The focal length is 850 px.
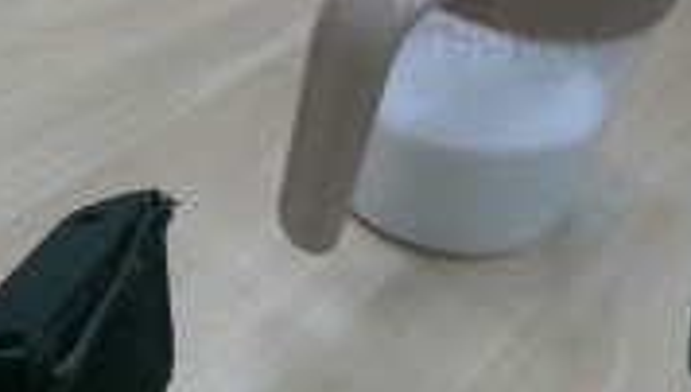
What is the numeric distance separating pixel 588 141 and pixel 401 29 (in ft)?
0.26

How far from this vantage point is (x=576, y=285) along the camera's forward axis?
0.766 ft

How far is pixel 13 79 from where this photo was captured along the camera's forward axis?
254 mm

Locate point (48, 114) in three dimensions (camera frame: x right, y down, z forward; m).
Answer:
(-0.086, -0.024, 0.246)

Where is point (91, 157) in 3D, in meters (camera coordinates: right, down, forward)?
(-0.071, -0.011, 0.237)

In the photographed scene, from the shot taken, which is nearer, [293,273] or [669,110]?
[293,273]

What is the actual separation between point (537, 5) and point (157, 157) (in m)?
0.12

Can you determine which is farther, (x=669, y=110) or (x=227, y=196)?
(x=669, y=110)

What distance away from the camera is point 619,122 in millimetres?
286

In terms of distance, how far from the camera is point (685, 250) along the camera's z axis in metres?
0.25

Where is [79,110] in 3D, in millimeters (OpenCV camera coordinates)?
(-78, -25, 249)

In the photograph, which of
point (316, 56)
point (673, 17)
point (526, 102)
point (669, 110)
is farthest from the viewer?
point (673, 17)

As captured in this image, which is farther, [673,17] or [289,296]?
[673,17]

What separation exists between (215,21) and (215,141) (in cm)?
5.8

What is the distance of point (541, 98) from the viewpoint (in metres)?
0.19

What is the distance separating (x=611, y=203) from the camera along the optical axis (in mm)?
258

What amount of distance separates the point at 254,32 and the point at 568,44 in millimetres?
137

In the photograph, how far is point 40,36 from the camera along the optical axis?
0.881ft

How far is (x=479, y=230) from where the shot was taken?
0.739 feet

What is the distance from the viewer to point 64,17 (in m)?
0.28

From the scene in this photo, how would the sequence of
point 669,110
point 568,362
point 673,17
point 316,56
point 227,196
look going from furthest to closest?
point 673,17
point 669,110
point 227,196
point 568,362
point 316,56

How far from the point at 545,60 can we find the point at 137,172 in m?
0.12

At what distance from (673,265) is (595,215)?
2.7cm
